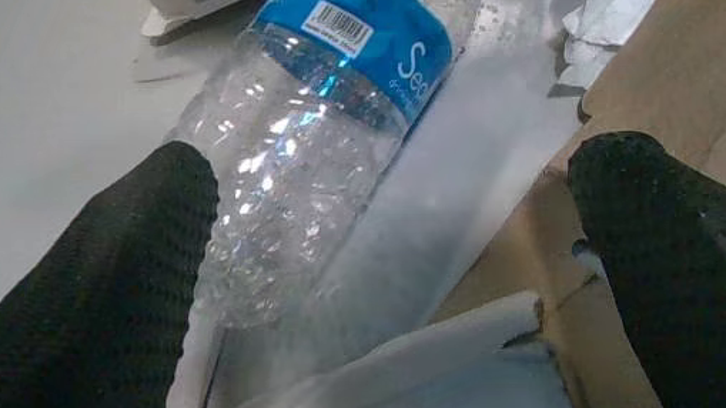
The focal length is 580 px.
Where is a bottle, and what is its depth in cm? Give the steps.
Location: (304, 114)
Edge pixels: (266, 3), (426, 101)
Size in pixels = √((426 − 266)² + (101 − 3)²) = 188 px
Physical size ≈ 4.6 cm
Distance = focal length × physical size / size in pixels = 580 × 4.6 / 188 = 14.2 cm
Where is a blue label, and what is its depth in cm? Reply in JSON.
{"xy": [333, 0], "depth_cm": 13.0}
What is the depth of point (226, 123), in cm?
13.1
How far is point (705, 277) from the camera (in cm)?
6.6
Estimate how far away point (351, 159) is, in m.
0.133
